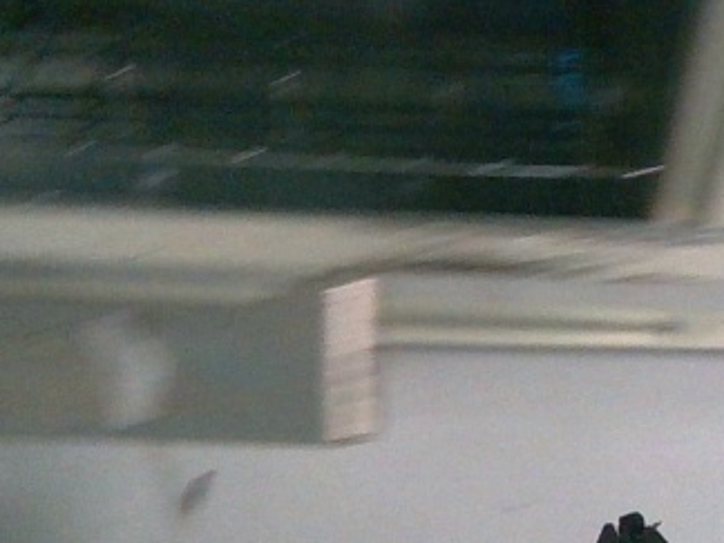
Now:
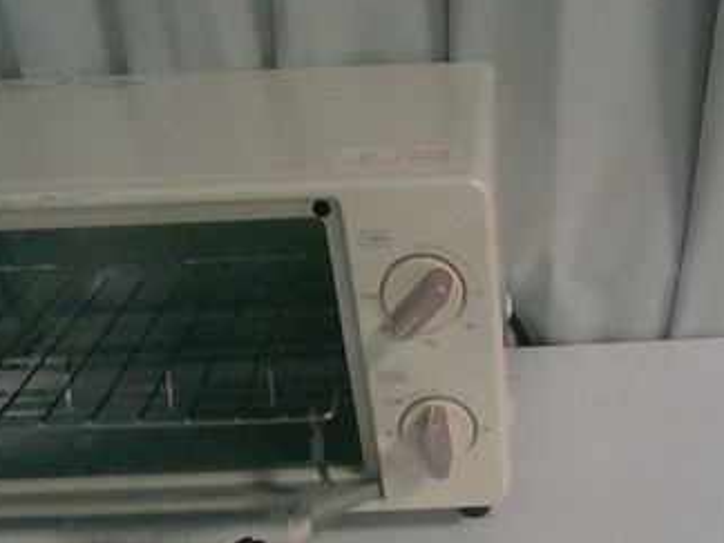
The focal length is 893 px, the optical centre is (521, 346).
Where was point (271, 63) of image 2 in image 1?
out of view
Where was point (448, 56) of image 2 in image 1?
out of view
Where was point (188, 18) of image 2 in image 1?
out of view
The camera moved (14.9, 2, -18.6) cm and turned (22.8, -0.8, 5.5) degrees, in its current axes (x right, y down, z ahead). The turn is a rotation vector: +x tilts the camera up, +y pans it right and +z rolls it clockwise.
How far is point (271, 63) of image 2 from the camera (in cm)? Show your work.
Match in image 1: out of view, so can't triangulate
Depth by eye ≈ 53.2 cm
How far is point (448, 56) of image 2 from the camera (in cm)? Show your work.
Match in image 1: out of view, so can't triangulate
Depth by eye ≈ 53.6 cm
